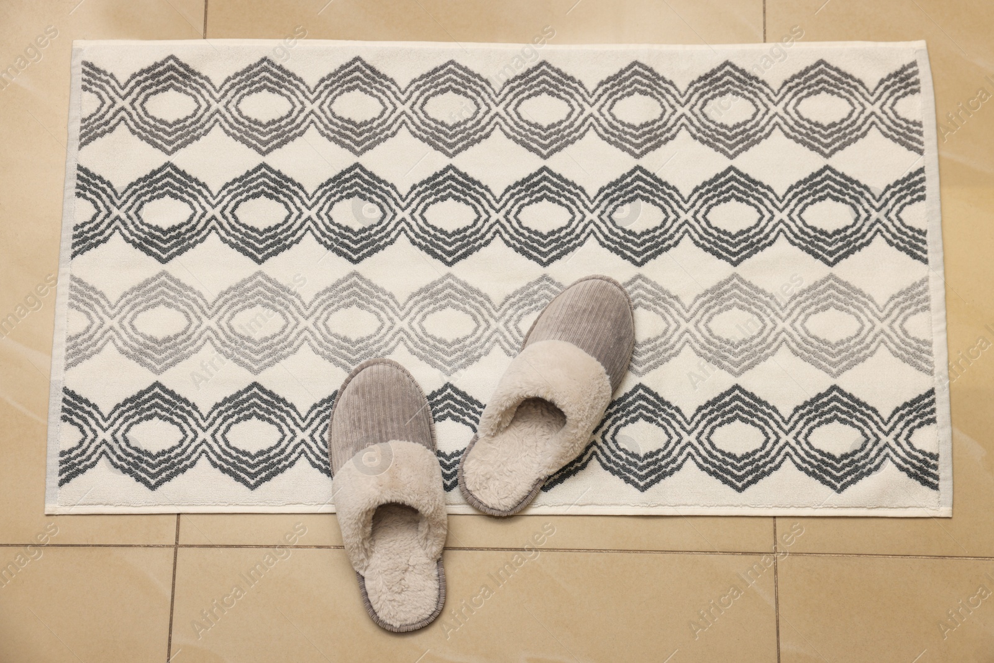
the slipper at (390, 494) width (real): 103 millimeters
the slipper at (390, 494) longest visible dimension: 261 millimeters
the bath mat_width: 469 millimeters
